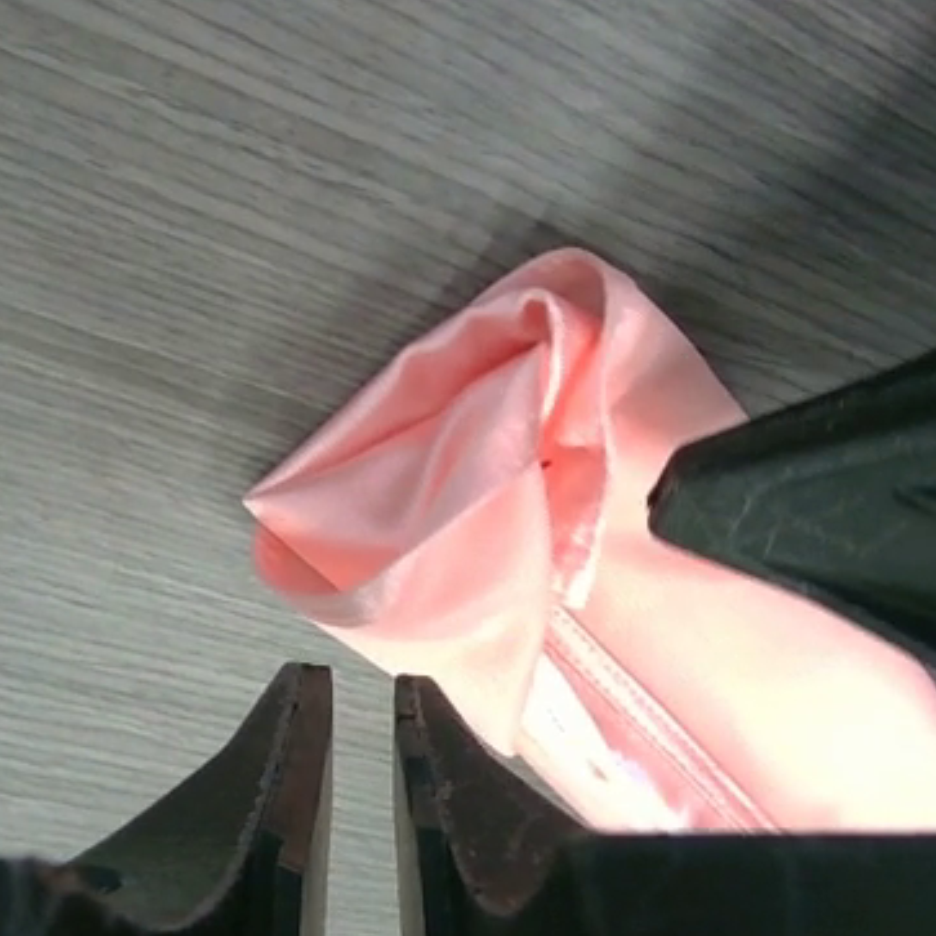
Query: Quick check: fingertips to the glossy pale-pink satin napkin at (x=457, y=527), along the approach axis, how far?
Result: 0.03 m
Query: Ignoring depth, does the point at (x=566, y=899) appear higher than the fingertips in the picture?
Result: no
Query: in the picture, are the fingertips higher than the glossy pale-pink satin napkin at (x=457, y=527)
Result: no
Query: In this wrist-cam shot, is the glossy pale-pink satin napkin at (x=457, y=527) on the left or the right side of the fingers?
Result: right
